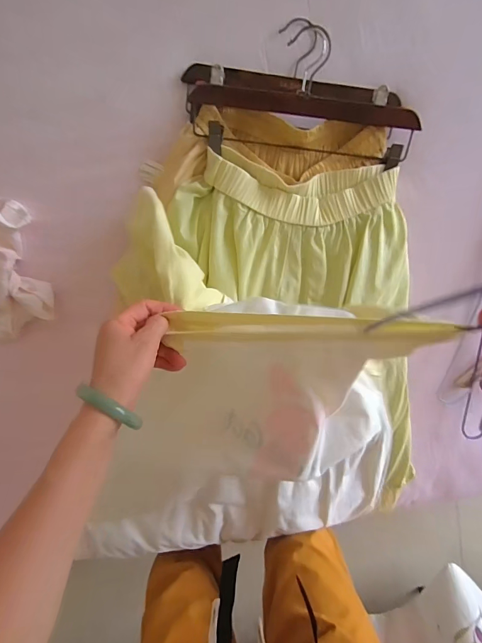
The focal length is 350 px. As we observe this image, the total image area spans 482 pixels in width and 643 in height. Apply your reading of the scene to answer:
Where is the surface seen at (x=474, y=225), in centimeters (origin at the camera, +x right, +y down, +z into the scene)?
(36.1, -14.9, 54.3)

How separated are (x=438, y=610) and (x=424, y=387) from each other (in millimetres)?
852

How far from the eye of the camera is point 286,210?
0.50 metres

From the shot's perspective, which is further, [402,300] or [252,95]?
[402,300]

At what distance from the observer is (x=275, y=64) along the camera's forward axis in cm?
50.5

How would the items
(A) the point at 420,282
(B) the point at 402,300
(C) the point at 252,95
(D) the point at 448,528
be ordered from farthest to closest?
1. (D) the point at 448,528
2. (A) the point at 420,282
3. (B) the point at 402,300
4. (C) the point at 252,95

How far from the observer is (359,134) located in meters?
0.49

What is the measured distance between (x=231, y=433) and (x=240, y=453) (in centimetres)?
3.0

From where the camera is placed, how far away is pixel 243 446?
1.612ft

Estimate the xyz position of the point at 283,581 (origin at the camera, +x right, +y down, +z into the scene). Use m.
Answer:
(0.068, 0.417, 0.562)

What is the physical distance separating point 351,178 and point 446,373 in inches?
13.33

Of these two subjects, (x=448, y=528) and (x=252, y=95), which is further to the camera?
(x=448, y=528)

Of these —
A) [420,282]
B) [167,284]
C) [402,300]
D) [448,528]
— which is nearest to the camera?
[167,284]

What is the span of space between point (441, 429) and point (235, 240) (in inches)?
18.01

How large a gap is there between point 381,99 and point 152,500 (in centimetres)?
70.0

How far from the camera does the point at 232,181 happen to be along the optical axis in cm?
48.5

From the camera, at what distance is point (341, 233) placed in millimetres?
503

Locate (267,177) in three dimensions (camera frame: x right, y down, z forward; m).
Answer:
(0.036, -0.201, 0.490)

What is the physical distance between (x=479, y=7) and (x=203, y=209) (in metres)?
0.47

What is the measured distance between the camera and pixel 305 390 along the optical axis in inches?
15.43

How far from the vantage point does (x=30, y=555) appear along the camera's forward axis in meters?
0.27

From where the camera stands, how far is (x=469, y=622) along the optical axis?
91.2 centimetres

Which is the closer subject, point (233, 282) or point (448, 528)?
point (233, 282)
